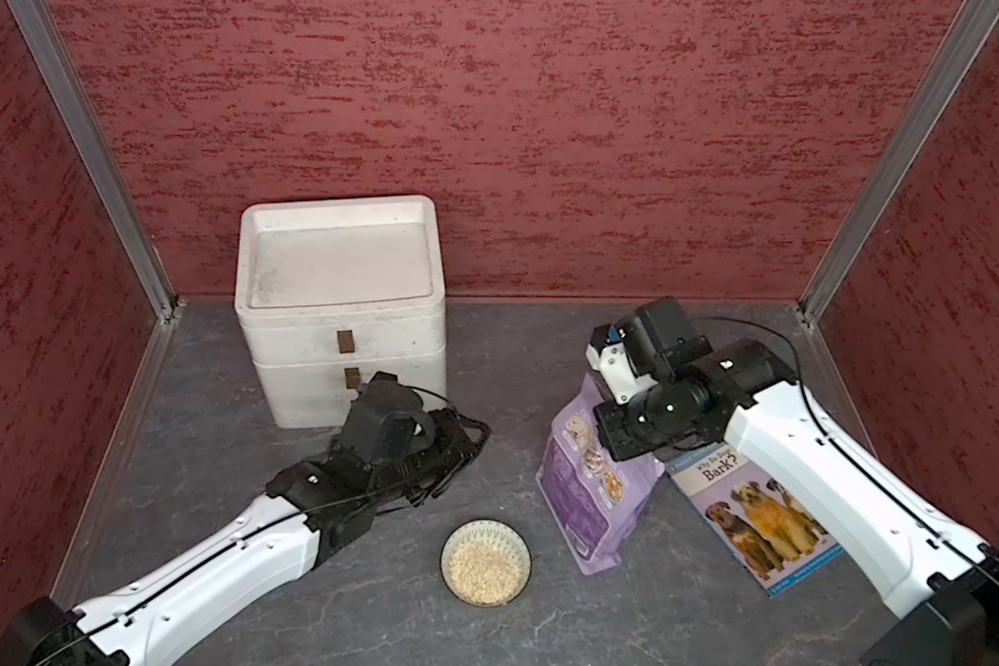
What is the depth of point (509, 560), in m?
0.89
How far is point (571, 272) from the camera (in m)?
1.22
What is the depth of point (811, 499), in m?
0.51
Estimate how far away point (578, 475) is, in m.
0.87
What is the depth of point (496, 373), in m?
1.14
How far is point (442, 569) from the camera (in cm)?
85.6
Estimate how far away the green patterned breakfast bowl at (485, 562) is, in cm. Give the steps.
Edges: (438, 562), (532, 562)
Real span ≈ 12.1 cm
Apparent span = 532 - 438 = 94 px
Focal length ≈ 680 px
Depth = focal length × real span / apparent span = 680 × 12.1 / 94 = 87.5 cm
